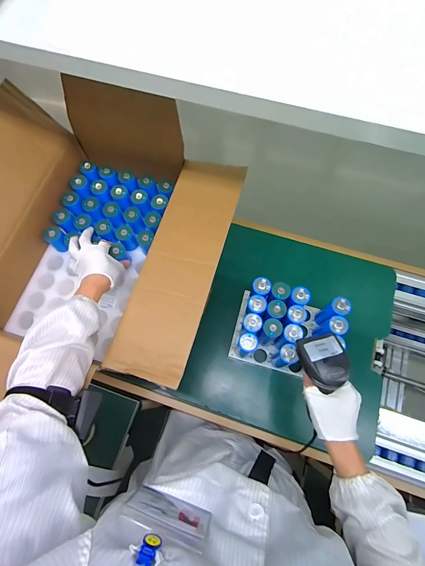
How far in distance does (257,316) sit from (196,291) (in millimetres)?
159

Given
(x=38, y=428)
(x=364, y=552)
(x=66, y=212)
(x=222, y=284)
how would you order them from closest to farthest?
(x=38, y=428) < (x=364, y=552) < (x=66, y=212) < (x=222, y=284)

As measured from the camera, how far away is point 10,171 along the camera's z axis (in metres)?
0.60

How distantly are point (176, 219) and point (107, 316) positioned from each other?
26.5 cm

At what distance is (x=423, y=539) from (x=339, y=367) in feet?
1.71

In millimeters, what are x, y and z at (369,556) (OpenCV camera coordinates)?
(211, 368, 403)

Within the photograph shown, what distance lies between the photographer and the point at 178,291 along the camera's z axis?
1.808ft

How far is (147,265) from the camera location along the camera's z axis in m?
0.58

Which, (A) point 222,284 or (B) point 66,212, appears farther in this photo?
(A) point 222,284

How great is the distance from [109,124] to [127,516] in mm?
724

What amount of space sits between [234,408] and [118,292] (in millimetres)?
384

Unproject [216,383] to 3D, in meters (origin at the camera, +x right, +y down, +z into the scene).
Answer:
(0.010, 0.241, 0.720)

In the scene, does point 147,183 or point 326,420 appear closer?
point 326,420

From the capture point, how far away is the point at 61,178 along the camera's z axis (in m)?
0.70

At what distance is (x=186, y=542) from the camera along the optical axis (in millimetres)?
317

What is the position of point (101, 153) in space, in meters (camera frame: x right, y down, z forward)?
(-0.272, -0.319, 0.735)

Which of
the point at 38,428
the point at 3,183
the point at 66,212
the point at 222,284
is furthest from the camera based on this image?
the point at 222,284

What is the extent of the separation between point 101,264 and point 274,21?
47.3cm

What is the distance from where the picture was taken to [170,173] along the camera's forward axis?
728mm

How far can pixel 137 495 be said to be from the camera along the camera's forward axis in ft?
1.21

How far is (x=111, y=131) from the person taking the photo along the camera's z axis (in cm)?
69.3

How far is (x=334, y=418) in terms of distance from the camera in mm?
456

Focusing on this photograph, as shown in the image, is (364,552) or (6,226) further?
(6,226)
